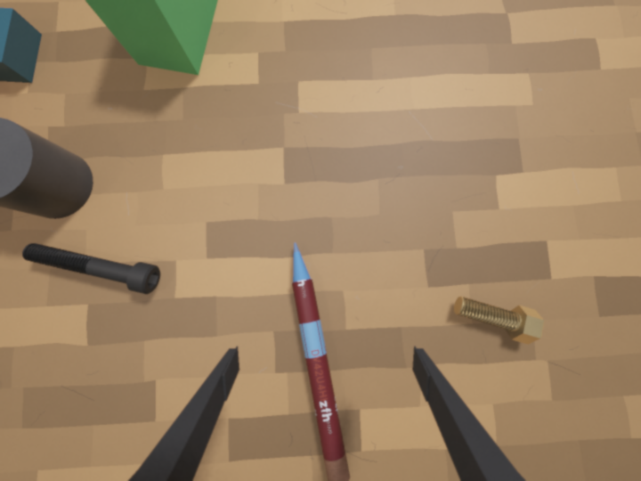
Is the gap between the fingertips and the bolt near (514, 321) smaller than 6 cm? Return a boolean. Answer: False
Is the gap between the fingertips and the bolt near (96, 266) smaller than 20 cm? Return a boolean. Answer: True
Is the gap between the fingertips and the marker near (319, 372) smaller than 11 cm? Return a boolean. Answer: True
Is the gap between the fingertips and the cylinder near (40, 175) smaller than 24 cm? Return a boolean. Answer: True
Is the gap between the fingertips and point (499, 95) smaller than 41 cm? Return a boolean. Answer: True
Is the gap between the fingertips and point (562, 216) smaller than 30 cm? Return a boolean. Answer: True
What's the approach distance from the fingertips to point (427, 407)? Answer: 5.3 cm
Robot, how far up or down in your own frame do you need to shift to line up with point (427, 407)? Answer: Down by 7.0 cm
